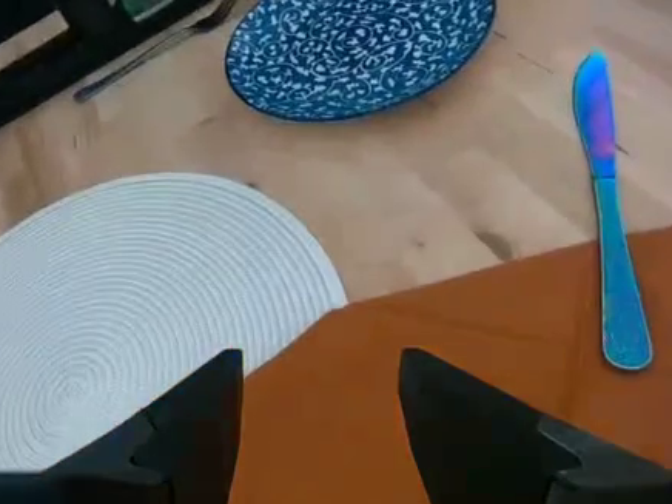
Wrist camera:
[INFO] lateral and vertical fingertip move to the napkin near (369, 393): right by 1.5 inches / down by 3.5 inches
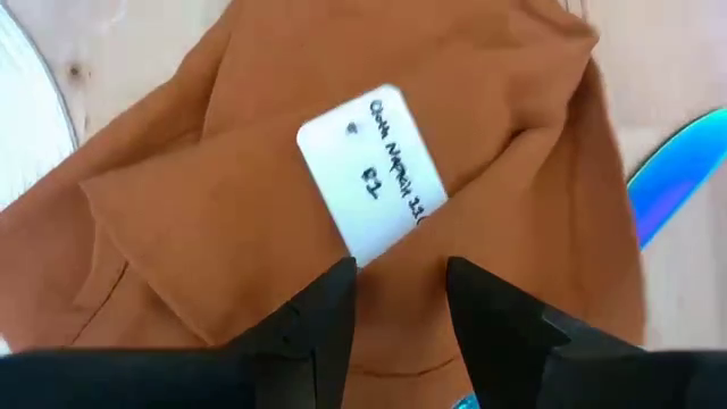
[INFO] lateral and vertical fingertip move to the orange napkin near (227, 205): left by 2.1 inches / up by 0.6 inches
